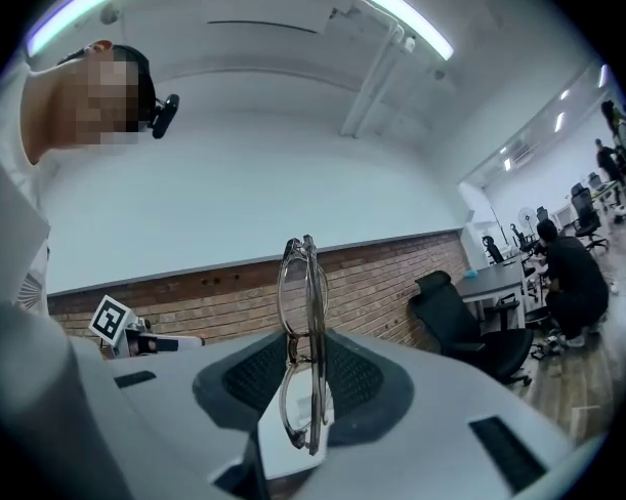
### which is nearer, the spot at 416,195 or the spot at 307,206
The spot at 307,206 is nearer.

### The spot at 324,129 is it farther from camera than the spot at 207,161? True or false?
True.

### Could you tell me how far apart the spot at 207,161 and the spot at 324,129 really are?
Just about 1.297m.

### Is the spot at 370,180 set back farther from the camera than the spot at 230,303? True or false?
True.

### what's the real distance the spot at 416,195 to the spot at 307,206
Just about 1.421m.

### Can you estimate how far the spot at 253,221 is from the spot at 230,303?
Roughly 0.489m in a straight line.

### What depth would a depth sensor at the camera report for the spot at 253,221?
I'd estimate 0.859m.

